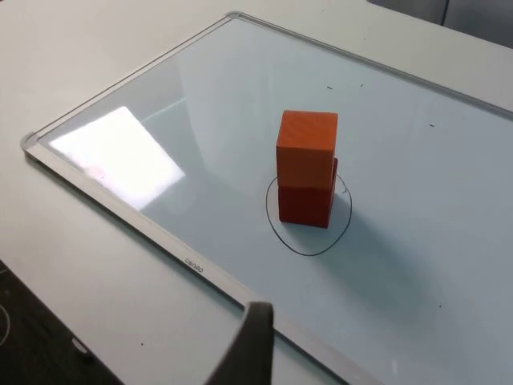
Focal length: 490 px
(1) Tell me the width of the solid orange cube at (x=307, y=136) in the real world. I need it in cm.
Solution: Approximately 4.8 centimeters.
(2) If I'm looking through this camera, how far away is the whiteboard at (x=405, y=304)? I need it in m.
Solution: Around 0.425 meters.
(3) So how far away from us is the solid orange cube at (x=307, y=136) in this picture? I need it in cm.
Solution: It's about 41.8 centimeters away.
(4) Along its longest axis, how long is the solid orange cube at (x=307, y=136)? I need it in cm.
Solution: Estimated 6.7 centimeters.
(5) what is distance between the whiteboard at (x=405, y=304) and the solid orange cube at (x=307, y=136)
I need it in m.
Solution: About 0.168 meters.
